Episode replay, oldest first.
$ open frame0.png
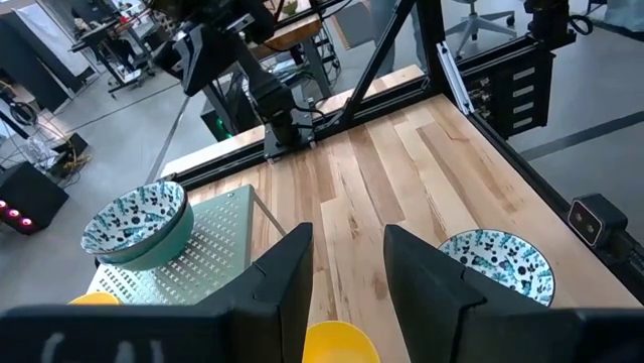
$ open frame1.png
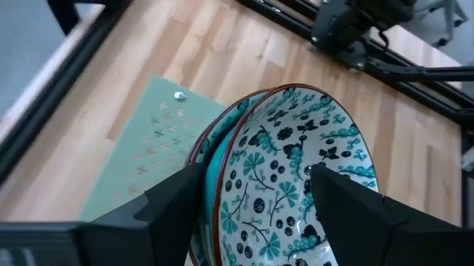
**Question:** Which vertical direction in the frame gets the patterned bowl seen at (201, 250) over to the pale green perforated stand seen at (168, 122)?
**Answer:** Up

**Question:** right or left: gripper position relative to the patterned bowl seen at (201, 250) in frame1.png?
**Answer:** Right

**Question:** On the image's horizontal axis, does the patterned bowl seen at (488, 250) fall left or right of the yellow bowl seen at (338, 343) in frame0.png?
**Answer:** Right

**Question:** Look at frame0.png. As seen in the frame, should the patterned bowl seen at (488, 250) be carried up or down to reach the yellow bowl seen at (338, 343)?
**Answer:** Down

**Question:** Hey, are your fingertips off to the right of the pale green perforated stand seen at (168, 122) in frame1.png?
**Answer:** Yes

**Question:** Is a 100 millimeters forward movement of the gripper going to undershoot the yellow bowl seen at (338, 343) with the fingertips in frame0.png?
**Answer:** Yes

